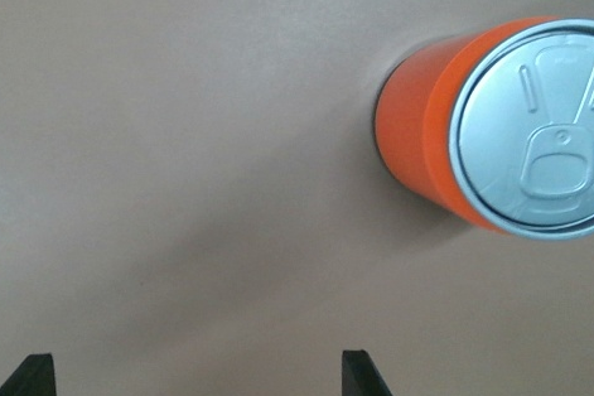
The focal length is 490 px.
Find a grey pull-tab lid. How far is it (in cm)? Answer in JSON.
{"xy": [540, 131], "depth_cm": 37.2}
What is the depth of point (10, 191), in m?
0.582
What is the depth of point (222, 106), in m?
0.553
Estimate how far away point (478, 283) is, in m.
0.575
